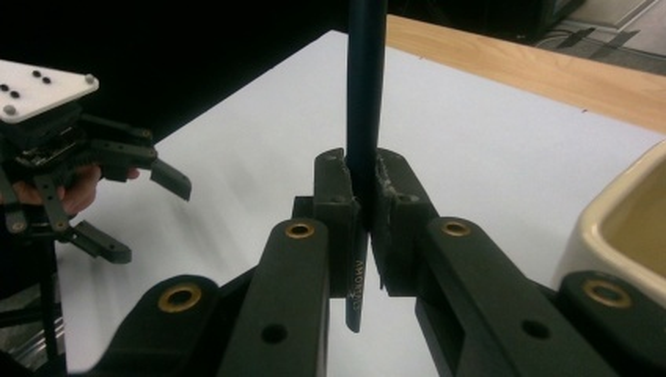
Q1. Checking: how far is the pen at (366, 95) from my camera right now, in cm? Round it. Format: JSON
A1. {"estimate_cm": 9}

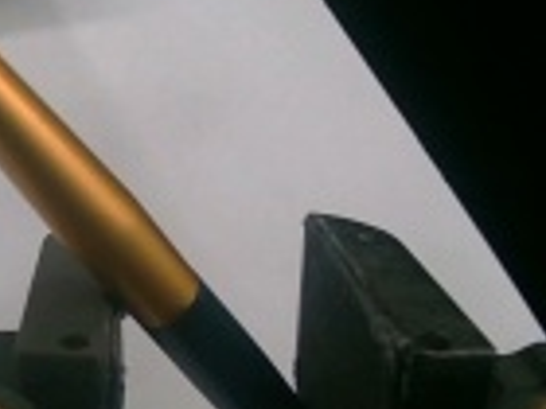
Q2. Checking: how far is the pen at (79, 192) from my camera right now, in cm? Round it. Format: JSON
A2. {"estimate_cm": 9}

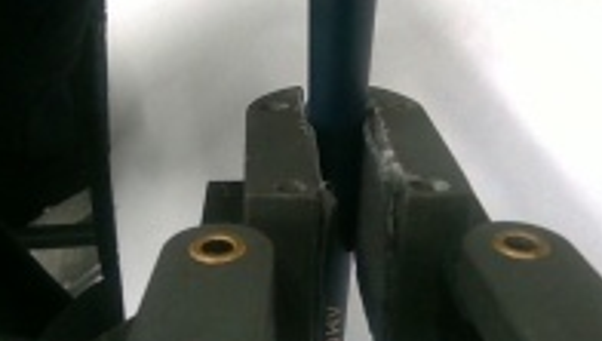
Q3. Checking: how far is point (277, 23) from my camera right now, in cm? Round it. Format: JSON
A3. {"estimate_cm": 30}

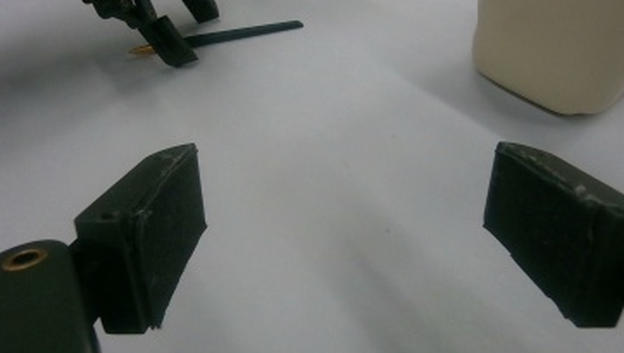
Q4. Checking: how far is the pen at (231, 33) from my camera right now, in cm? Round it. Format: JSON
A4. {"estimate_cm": 31}

